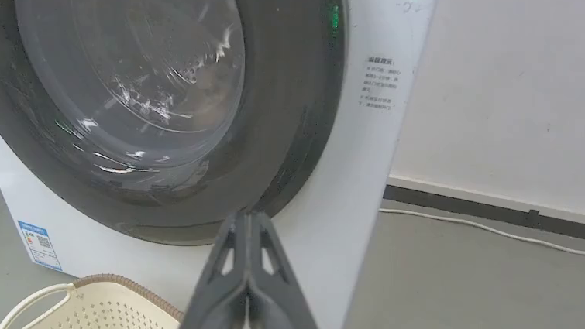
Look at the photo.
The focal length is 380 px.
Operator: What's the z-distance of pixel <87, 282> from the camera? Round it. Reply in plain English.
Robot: The camera is 52 cm from pixel <87, 282>.
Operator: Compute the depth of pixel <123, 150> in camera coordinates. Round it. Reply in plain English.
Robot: Maybe 50 cm.
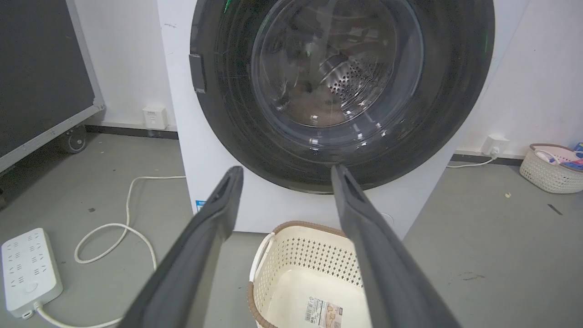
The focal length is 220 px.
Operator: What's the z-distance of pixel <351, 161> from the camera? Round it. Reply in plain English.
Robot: The camera is 46 cm from pixel <351, 161>.
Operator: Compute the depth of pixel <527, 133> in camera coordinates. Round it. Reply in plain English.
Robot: Maybe 106 cm.
